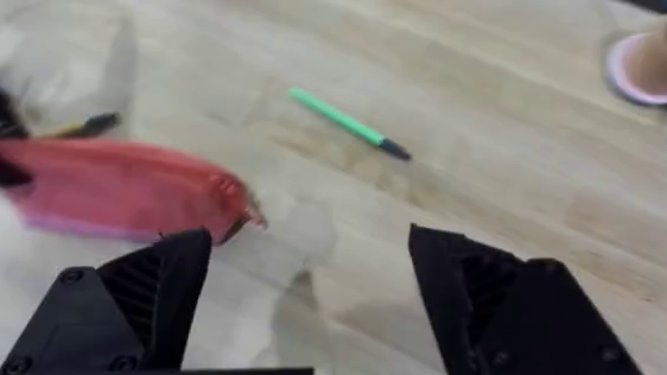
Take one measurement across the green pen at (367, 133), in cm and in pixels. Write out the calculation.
Physical size ≈ 14.6 cm
Endpoints: (290, 89), (409, 158)
Size in the image = √((409 − 290)² + (158 − 89)²) = 138 px
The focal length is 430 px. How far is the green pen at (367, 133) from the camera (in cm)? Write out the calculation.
Depth = focal length × physical size / size in the image = 430 × 14.6 / 138 = 45.5 cm
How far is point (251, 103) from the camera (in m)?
0.468
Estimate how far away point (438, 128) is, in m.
0.455
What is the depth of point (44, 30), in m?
0.498
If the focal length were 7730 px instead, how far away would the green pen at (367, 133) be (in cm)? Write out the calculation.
Depth = focal length × physical size / size in the image = 7730 × 14.6 / 138 = 817.8 cm
